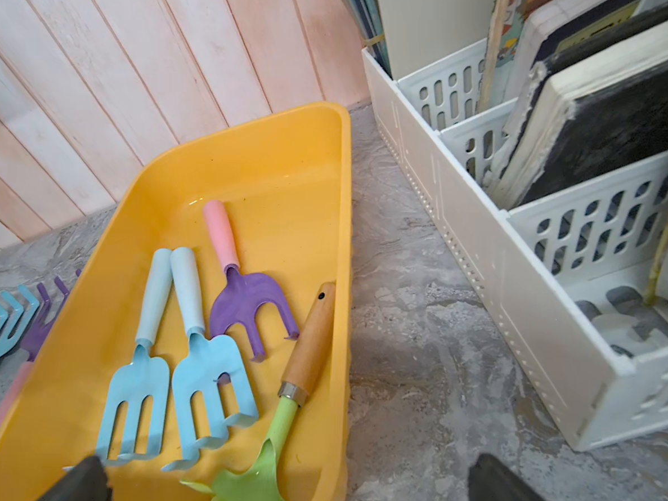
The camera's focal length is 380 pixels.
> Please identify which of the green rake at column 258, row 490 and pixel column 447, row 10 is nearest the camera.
green rake at column 258, row 490
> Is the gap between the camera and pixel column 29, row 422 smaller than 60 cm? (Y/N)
Y
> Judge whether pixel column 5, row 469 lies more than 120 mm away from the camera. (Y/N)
Y
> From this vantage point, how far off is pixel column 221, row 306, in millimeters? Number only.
331
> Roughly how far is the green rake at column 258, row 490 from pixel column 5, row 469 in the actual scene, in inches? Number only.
7
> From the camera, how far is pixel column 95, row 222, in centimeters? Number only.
53
